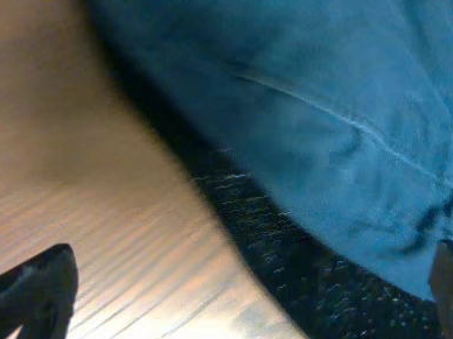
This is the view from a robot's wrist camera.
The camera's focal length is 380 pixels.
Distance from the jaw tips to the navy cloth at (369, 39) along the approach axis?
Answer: Around 0.155 metres forward.
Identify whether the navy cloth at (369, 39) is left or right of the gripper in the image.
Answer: Should be right.
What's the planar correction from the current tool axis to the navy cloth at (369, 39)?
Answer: Go 0.069 metres right and 0.031 metres up.
